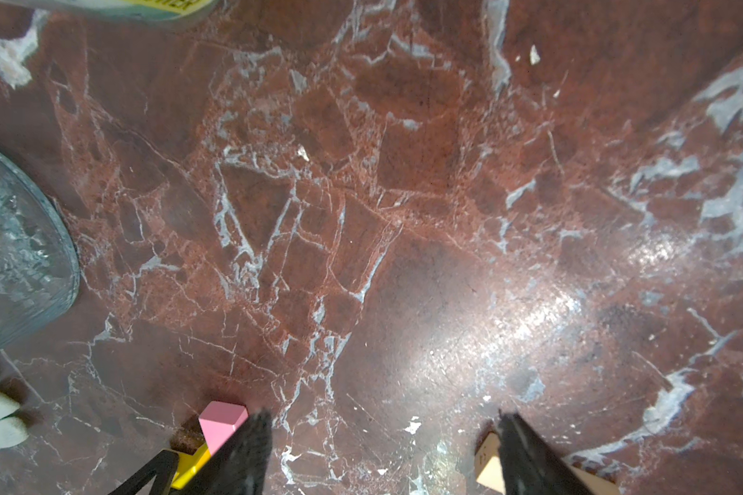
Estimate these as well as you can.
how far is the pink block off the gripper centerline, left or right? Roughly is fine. 118 mm to the left
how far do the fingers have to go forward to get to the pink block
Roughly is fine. about 90 mm
